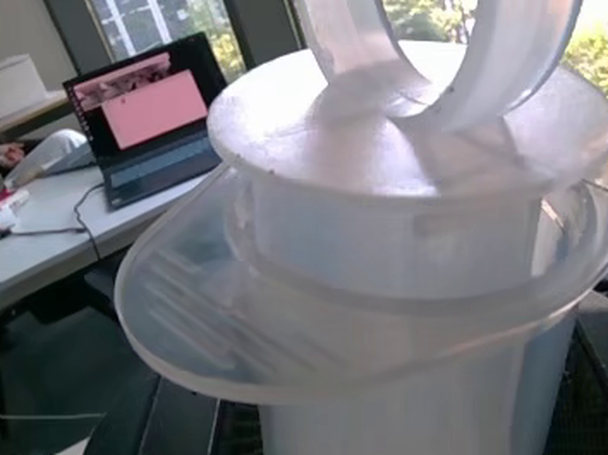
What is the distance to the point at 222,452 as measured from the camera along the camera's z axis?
64mm

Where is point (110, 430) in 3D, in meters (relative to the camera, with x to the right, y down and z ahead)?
(-0.019, 0.020, 0.066)

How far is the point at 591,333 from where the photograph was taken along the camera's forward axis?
2.82 inches

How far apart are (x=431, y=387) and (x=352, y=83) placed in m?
0.032

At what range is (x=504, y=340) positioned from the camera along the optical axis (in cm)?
6.1

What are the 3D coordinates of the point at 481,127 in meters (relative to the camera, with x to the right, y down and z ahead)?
(0.017, -0.010, 0.065)

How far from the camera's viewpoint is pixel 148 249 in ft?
0.252

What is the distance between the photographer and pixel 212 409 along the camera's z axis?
68mm

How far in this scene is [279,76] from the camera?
0.256 feet

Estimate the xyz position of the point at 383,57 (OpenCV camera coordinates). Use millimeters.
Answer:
(8, -18, 71)

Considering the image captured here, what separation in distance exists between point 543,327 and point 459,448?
0.052ft

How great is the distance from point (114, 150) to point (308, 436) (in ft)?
3.947

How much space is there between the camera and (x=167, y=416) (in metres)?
0.067

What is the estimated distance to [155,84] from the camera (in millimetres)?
1176

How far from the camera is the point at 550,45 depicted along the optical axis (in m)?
0.061

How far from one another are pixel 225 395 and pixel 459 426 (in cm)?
2.3

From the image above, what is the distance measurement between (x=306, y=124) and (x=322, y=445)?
1.32 inches
